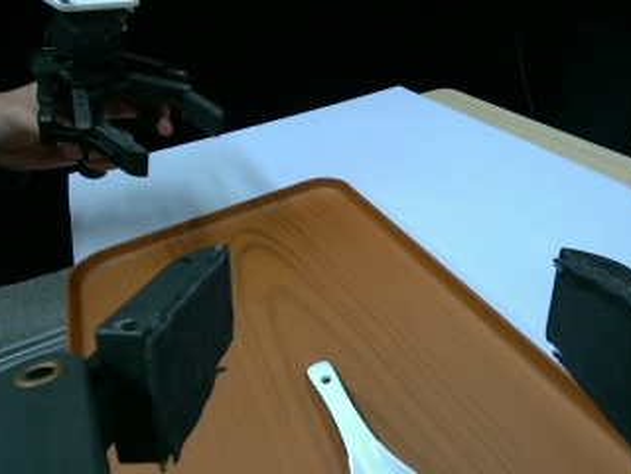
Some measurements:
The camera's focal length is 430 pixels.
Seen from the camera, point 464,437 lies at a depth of 0.227 m.
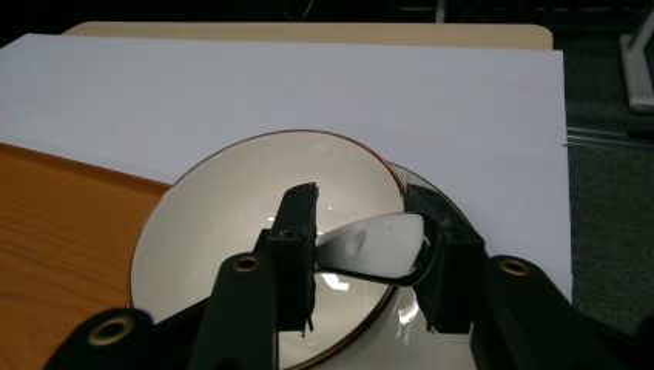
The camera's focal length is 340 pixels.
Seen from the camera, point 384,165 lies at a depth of 0.148 m.
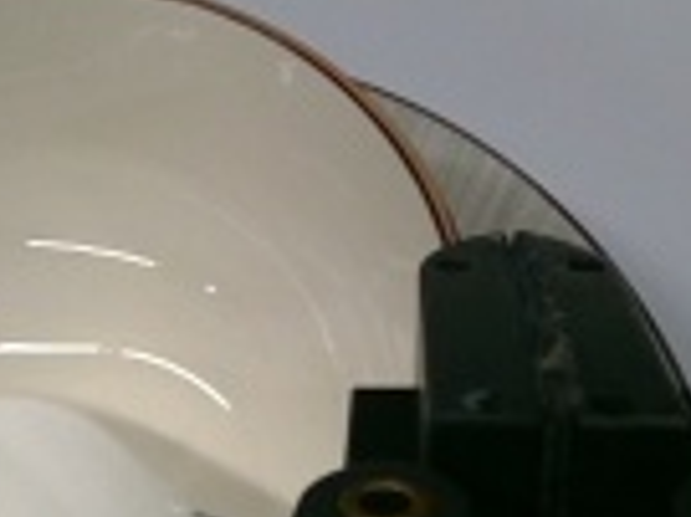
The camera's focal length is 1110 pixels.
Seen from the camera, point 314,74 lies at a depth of 0.140 m.
